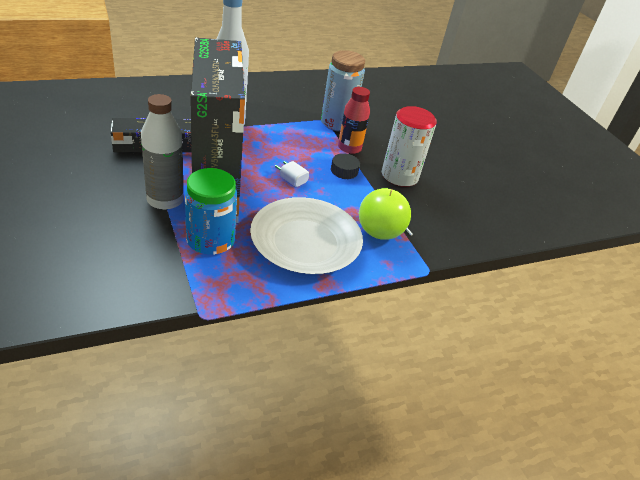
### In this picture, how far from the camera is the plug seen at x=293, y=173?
approximately 91.4cm

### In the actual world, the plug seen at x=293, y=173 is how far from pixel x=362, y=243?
approximately 18.1cm

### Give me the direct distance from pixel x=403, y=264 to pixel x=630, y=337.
approximately 152.1cm

